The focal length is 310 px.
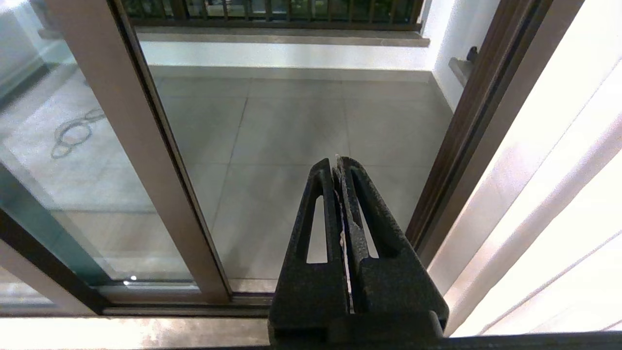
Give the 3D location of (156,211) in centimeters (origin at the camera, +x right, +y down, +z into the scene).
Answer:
(-37.3, 8.0, 73.3)

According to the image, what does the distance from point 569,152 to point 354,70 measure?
1.704 meters

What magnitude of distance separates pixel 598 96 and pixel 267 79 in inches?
68.18

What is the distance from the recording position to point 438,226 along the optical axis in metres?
0.644

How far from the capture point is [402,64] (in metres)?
1.963

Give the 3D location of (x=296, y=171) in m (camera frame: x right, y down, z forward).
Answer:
(-0.071, -0.028, 1.389)

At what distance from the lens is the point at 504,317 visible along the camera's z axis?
49.6 centimetres

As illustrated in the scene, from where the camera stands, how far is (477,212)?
52.1 cm

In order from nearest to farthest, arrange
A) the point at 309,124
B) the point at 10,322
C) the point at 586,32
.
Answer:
1. the point at 586,32
2. the point at 10,322
3. the point at 309,124

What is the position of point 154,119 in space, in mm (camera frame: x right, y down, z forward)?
(-266, -98, 513)

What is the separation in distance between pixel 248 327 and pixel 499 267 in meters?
0.838

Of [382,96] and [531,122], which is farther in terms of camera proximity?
[382,96]

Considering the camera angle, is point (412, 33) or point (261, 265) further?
point (412, 33)

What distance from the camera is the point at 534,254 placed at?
405 millimetres

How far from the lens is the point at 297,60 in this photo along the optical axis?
1.960 metres

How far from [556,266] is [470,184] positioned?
0.176 m

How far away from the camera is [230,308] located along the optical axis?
1.055m

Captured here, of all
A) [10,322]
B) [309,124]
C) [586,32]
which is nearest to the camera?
[586,32]

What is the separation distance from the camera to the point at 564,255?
362 mm

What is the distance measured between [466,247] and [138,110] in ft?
2.059

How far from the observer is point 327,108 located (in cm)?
167.3

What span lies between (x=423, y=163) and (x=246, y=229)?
84.3 centimetres

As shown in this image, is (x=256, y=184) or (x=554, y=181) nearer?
(x=554, y=181)
